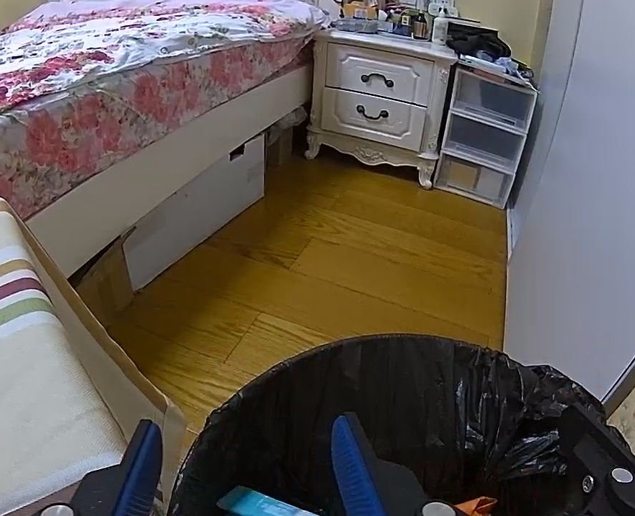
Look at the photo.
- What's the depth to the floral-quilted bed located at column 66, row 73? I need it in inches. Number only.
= 26.6
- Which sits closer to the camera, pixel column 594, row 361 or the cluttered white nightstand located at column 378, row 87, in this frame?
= pixel column 594, row 361
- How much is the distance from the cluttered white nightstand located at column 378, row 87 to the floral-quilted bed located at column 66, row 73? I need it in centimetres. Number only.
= 118.7
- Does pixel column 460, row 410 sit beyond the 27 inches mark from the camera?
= No
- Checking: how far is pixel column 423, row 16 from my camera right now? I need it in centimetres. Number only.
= 164.8
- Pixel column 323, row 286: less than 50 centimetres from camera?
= No
